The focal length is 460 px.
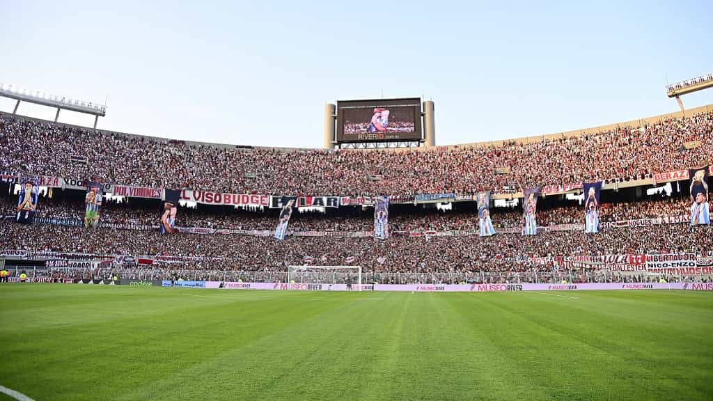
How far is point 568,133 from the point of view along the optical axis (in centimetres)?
5894

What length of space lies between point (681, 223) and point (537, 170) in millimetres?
16759

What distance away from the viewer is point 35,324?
35.5ft

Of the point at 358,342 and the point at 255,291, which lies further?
the point at 255,291

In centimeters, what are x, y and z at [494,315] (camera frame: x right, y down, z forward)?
(450, 375, 1501)

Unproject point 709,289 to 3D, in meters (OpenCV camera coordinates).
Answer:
(25.95, 6.52, 33.69)

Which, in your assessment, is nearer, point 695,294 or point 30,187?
point 695,294

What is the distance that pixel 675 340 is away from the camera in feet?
29.5

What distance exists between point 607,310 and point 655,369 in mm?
10922

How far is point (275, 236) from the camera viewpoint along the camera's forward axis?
5619 cm

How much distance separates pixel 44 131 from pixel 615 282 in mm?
63657

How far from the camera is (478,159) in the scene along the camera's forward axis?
61656mm

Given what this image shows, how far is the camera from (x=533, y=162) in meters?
57.4

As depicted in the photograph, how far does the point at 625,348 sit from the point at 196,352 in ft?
24.9

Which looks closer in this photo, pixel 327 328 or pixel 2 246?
pixel 327 328

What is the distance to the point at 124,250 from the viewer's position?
161 ft

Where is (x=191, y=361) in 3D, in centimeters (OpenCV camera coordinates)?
(-255, 249, 707)

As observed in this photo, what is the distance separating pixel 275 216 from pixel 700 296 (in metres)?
46.9

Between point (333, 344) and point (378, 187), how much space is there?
52.0 m

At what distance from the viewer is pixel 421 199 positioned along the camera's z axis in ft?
186

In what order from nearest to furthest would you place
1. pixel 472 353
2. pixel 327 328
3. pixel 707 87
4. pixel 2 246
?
pixel 472 353 < pixel 327 328 < pixel 2 246 < pixel 707 87

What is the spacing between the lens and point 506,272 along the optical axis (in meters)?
41.1

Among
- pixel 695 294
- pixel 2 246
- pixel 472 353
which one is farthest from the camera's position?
pixel 2 246
